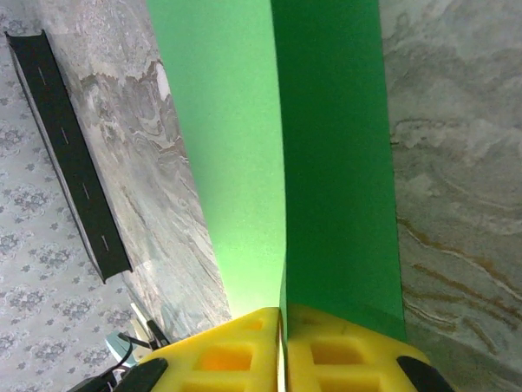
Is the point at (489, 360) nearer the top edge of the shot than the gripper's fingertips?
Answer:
no
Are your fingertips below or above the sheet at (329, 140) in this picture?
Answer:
below
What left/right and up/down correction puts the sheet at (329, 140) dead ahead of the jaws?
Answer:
right: 0.011 metres; up: 0.049 metres
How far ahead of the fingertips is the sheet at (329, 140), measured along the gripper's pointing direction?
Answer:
approx. 0.009 metres
